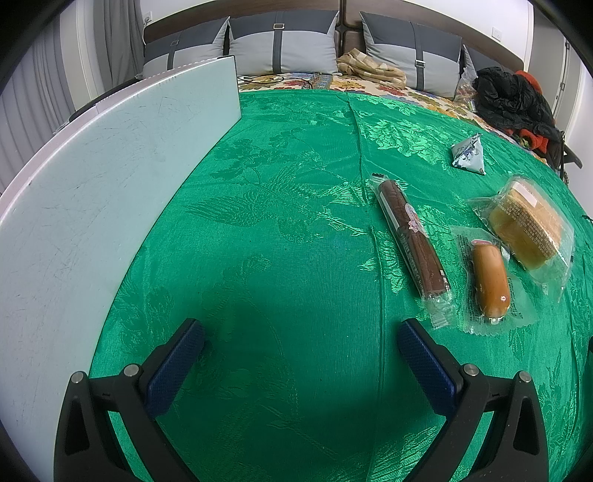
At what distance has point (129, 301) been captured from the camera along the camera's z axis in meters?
0.119

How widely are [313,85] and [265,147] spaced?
67.0 centimetres

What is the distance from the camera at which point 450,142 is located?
0.259m

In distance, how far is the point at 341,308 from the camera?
0.393 ft

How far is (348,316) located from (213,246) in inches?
3.77

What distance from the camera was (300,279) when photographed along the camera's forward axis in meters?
0.131

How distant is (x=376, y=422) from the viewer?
8.3 centimetres

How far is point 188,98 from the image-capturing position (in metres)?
0.156

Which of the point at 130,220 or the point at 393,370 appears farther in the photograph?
the point at 130,220

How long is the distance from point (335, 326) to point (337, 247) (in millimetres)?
52

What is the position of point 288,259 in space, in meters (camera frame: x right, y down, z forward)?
(-0.006, 0.003, 0.139)

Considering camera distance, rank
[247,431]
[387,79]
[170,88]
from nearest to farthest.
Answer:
1. [247,431]
2. [170,88]
3. [387,79]

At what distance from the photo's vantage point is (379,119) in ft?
0.919

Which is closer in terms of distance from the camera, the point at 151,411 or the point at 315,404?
the point at 151,411

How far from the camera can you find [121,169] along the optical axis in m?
0.109

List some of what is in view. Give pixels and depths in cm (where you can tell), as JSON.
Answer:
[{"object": "folded blanket", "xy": [371, 68], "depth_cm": 73.2}, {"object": "clear pack", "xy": [489, 281]}, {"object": "white board", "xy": [111, 185], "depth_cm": 10.4}, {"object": "long brown roll", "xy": [409, 237], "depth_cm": 13.2}, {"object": "green brocade cloth", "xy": [281, 230], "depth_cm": 15.2}, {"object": "wrapped cake", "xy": [526, 227]}]

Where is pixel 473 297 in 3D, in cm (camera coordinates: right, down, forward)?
(11.6, 2.8, 11.8)

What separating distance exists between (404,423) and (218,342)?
10.5 cm
